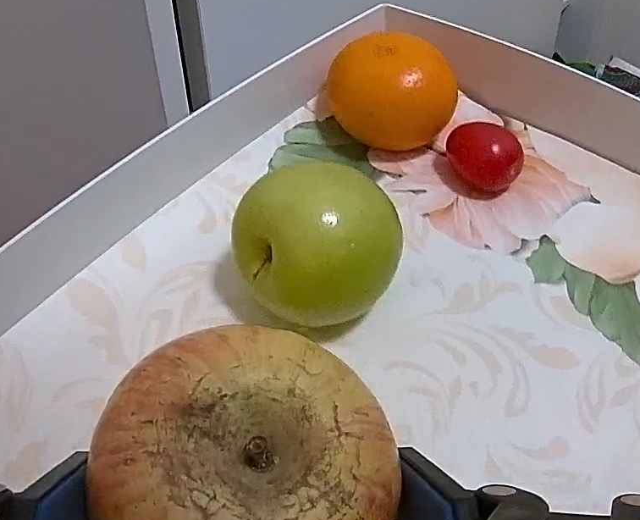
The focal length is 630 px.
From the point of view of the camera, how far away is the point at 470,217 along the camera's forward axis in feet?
0.832

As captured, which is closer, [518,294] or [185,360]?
[185,360]

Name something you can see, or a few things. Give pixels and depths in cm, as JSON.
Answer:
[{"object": "green apple", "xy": [316, 241], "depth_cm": 18.4}, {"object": "small red tomato", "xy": [485, 157], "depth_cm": 25.2}, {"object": "large russet apple", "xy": [245, 477], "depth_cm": 11.1}]

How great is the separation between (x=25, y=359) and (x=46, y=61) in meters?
0.261

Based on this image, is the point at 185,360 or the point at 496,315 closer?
the point at 185,360

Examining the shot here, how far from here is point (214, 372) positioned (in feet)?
0.401

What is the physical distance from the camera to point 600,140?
0.911ft

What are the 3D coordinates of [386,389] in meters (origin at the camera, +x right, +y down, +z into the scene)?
(0.021, 0.040, 0.196)

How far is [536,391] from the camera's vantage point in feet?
0.640

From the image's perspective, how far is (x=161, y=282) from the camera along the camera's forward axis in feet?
0.732

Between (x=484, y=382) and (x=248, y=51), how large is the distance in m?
0.248

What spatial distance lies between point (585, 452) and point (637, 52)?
1.209 m

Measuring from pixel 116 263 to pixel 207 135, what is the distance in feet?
0.209

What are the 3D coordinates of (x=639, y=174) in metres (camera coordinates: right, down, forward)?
(0.153, -0.043, 0.273)

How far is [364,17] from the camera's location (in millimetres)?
300

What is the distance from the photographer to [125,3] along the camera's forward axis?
29.0cm

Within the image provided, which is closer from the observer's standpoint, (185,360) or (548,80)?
(185,360)

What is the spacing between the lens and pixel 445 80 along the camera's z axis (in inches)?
10.56
